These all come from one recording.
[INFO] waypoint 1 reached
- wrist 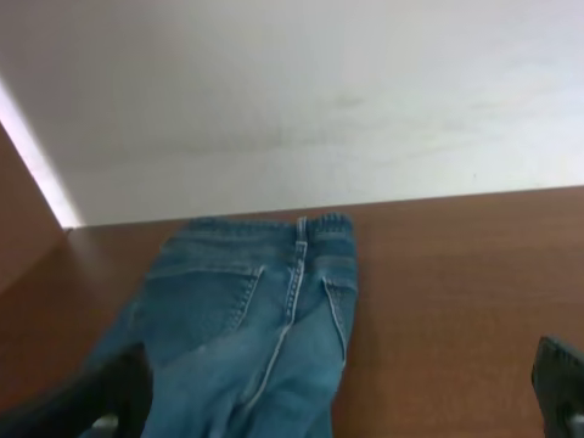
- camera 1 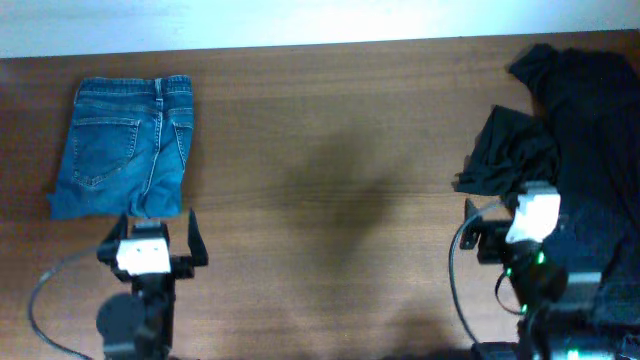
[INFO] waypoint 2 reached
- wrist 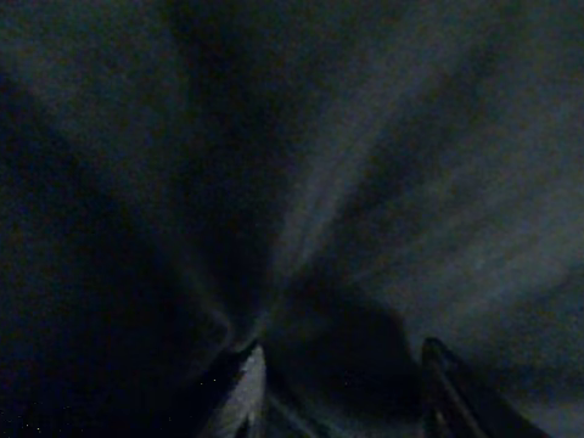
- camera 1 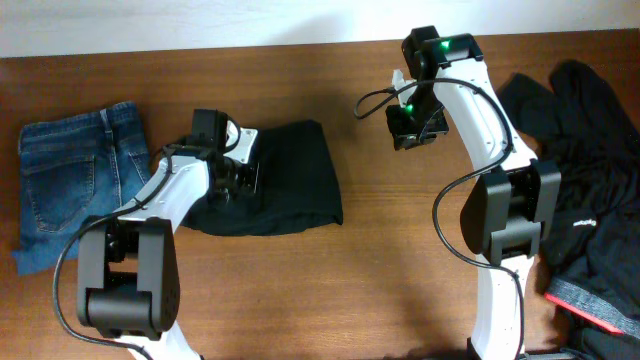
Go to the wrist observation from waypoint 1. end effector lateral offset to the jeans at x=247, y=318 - Left 96 mm.
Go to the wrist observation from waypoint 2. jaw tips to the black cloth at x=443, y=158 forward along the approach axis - 37 mm.
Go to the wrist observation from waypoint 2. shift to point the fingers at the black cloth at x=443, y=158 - Right 29 mm / up 38 mm.
